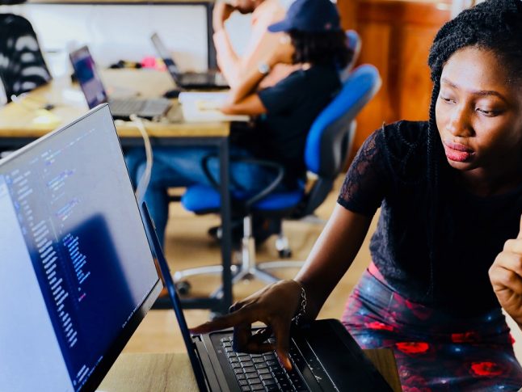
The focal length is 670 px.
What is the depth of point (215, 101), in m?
2.35
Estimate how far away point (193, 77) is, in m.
3.14
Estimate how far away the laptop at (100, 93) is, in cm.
243.9
